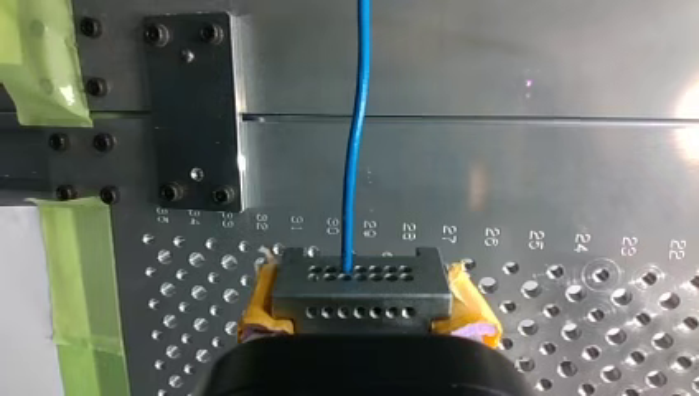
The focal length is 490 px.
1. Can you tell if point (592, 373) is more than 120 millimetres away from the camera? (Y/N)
Y
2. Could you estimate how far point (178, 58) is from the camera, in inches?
9.9 inches
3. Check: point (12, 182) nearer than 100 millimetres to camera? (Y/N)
N
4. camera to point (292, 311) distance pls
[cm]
11.2 centimetres
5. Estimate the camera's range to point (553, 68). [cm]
21.7 centimetres
